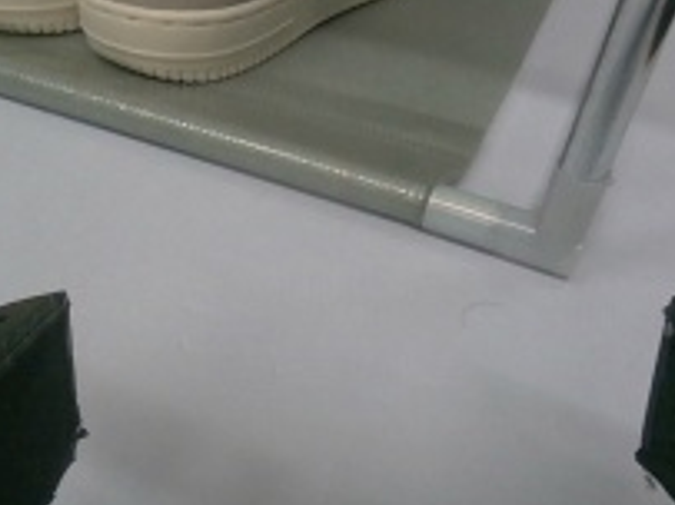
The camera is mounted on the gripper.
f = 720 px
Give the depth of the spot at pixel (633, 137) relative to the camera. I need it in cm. The camera is 21.4 cm from the spot at pixel (633, 137).
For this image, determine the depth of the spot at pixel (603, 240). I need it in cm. Roughly 18.2 cm.
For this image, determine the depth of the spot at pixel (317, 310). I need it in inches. It's roughly 6.2 in from the lens.
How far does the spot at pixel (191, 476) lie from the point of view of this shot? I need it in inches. The depth is 5.0 in.
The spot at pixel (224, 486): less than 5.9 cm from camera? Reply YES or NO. NO
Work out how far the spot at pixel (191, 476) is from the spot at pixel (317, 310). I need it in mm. They're about 47 mm apart.
